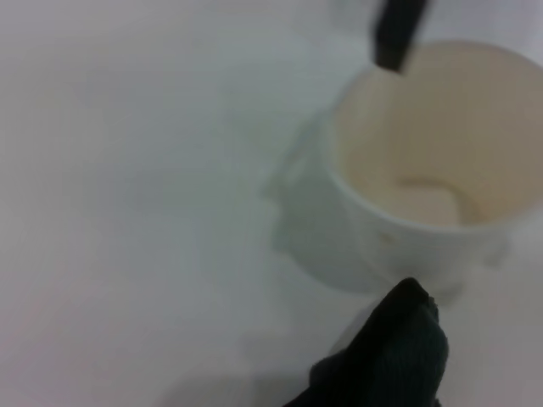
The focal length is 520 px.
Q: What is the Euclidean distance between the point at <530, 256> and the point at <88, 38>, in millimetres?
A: 267 mm
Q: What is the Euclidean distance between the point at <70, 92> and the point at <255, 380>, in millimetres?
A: 193 mm
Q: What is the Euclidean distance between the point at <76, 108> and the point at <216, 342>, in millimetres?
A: 158 mm
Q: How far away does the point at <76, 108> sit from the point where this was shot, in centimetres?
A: 29.0 cm
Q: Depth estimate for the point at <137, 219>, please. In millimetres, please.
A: 251 mm
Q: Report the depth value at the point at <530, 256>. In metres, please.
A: 0.215 m
